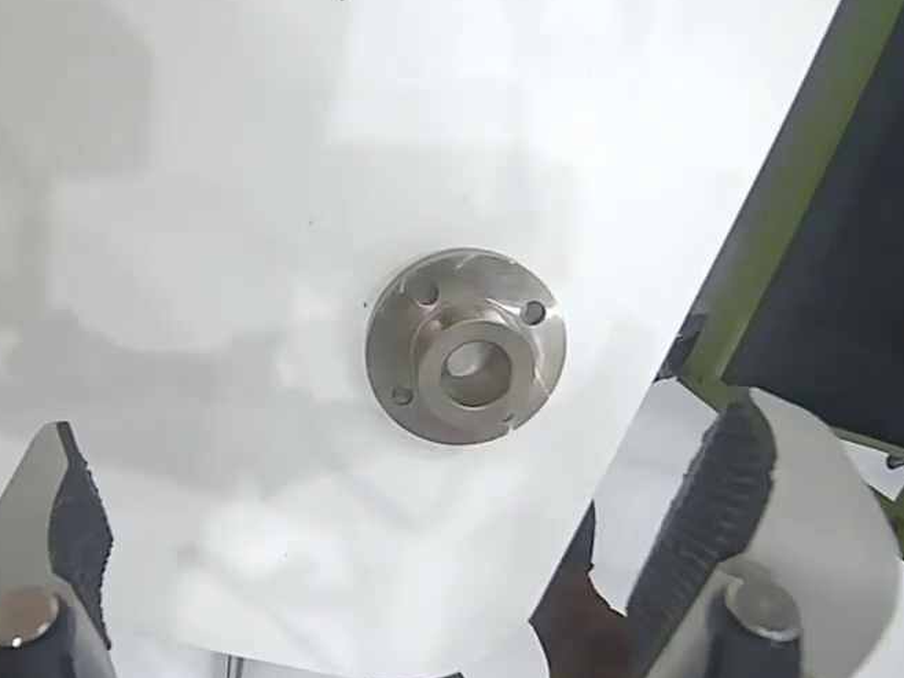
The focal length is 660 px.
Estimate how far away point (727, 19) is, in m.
0.158
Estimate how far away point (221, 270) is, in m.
0.180
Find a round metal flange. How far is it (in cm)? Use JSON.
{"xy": [465, 347], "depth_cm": 18.0}
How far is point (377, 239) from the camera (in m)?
0.178
